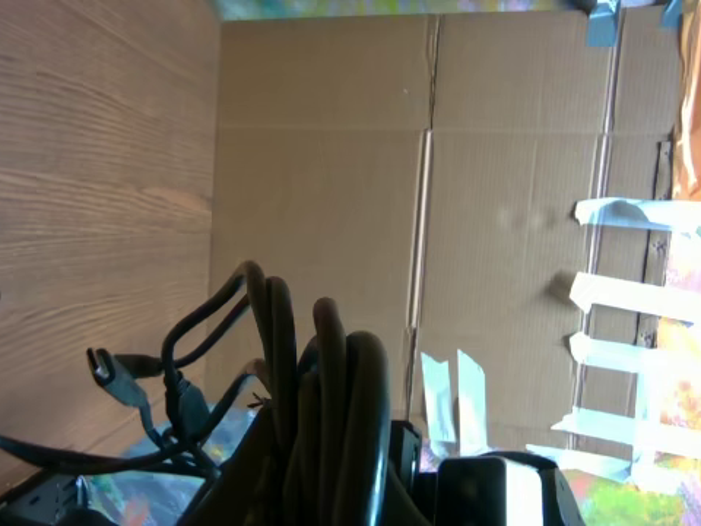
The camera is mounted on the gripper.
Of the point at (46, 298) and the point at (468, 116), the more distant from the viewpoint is the point at (468, 116).
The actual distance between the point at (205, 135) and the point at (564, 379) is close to 32.9 inches.
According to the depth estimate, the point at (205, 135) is 36.6 inches from the camera.
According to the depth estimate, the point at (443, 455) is 38.0 inches from the camera.
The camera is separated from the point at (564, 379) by 36.0 inches.
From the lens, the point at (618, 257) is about 34.6 inches away.
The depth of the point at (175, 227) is 33.2 inches.
